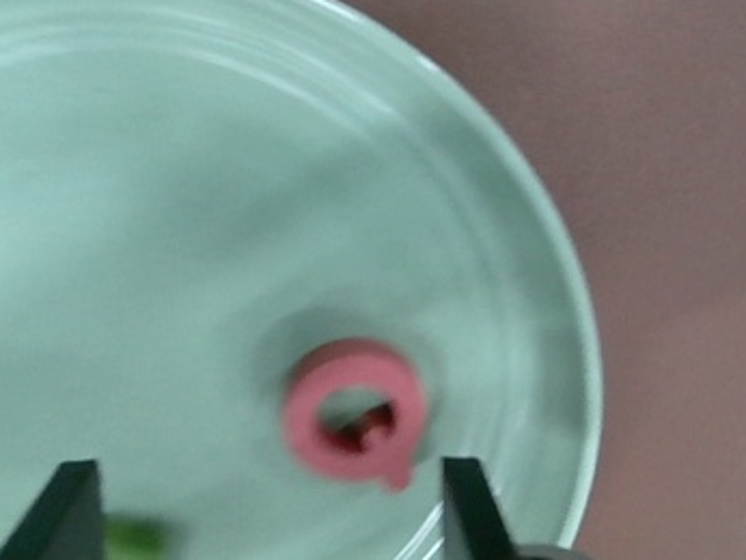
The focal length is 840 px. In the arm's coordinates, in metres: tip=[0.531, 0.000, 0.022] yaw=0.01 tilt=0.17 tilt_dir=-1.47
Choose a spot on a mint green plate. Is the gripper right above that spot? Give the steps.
Mint green plate: at (14, 207)
Spot straight below the gripper: (273, 419)
Offset right in the picture ≈ -0.052 m
Offset up in the picture ≈ 0.052 m
Picture right, in the arm's axes = (cos(yaw), sin(yaw)) = (cos(0.01), sin(0.01)) = (1.000, 0.010)
Picture up, in the arm's axes = (-sin(yaw), cos(yaw)) = (-0.010, 1.000)
Move = offset right * picture right + offset up * picture up = -0.052 * (1.000, 0.010) + 0.052 * (-0.010, 1.000) = (-0.053, 0.051) m
New position = tip + move = (0.531, 0.000) + (-0.053, 0.051) = (0.478, 0.051) m
Length of the move = sqrt((-0.053)^2 + 0.051^2) = 0.074 m
Lined up (within 0.02 m)? 0.074 >= 0.02, so no
